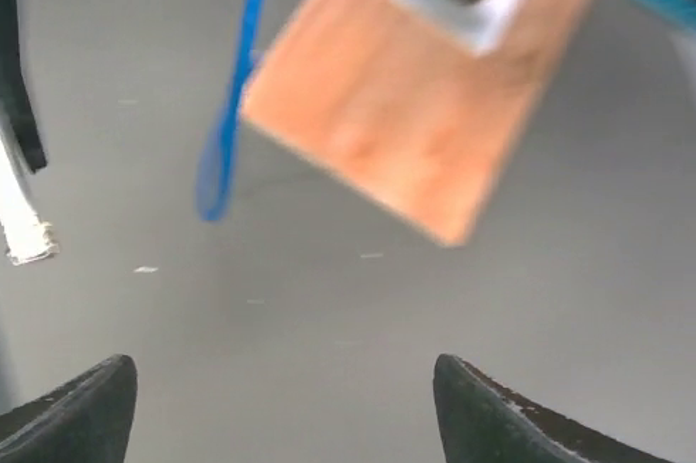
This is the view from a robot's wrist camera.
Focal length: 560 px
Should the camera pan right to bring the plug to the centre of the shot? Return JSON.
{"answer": "no"}

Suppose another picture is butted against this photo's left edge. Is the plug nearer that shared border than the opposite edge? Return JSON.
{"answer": "yes"}

